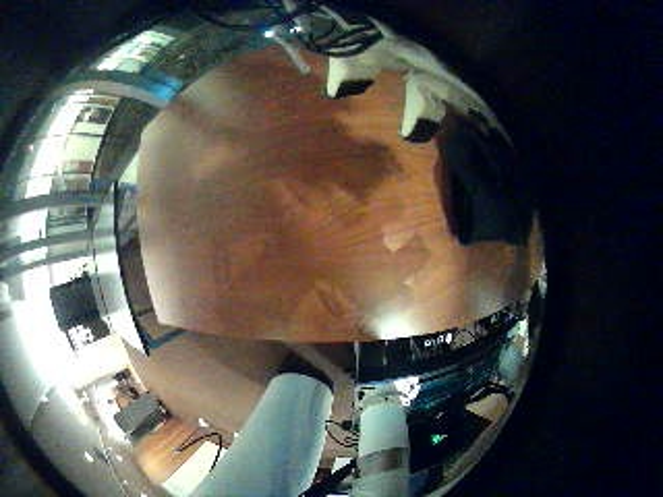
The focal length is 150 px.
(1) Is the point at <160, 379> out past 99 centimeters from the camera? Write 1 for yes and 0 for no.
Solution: 1
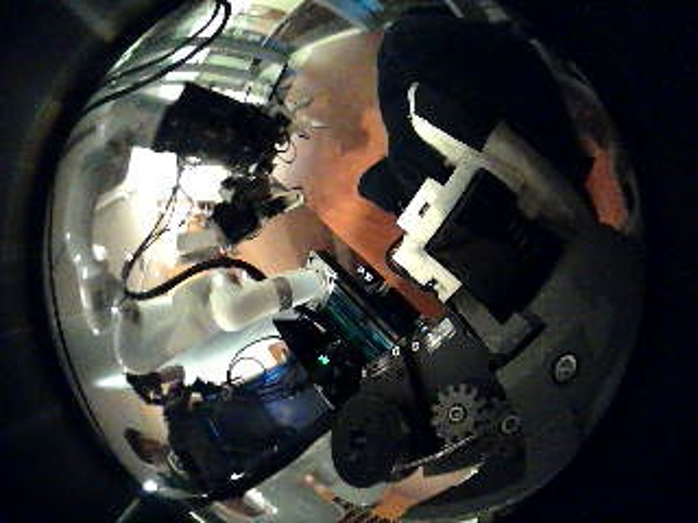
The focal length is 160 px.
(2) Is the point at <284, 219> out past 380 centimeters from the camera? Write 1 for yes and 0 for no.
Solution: 0
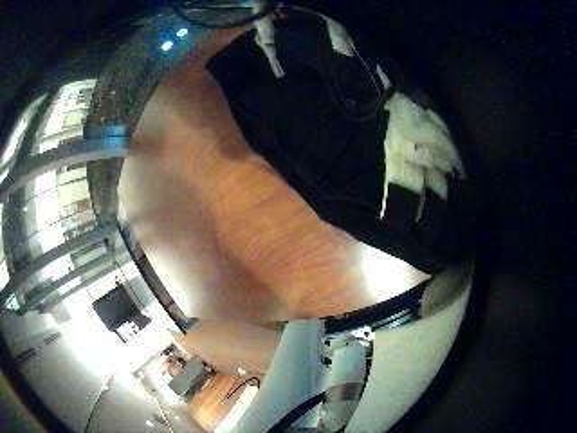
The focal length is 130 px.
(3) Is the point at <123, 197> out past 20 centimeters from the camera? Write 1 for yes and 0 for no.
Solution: 1
